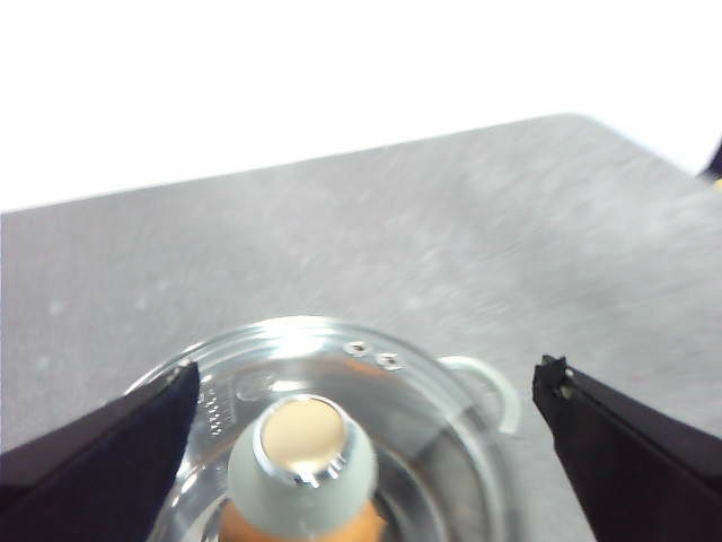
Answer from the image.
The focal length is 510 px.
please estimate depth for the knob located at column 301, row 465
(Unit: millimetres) That's 220 mm.
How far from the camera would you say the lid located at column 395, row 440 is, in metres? The lid located at column 395, row 440 sits about 0.363 m away.
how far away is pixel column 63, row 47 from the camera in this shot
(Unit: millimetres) That's 543 mm.
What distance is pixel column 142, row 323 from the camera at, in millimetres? 516 mm from the camera.
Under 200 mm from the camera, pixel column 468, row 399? No
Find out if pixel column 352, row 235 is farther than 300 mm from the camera Yes
